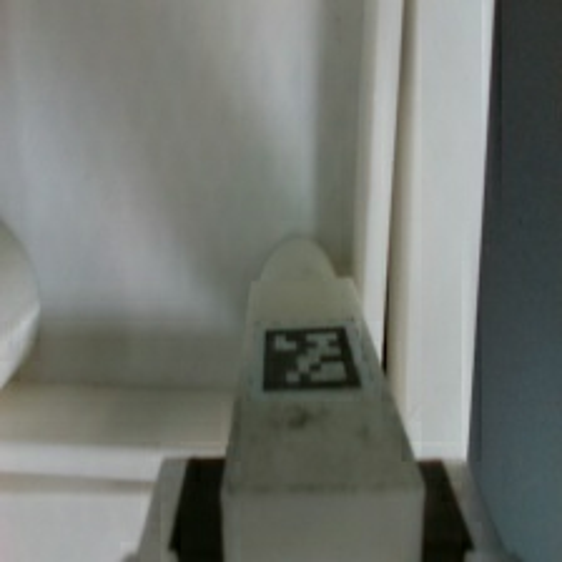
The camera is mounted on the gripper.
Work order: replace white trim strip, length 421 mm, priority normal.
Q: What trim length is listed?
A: The listed trim length is 421 mm.
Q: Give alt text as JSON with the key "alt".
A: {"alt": "Close view of a pale gripper with a black-and-white square marker in front of a white framed panel, with a dark grey area on the right."}
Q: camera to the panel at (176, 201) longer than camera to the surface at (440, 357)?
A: Yes.
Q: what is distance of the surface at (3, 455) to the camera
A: 13.4 cm.
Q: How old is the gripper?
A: I can't tell the gripper's age from the photo.
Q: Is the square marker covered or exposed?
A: The square marker is exposed and fully in view.
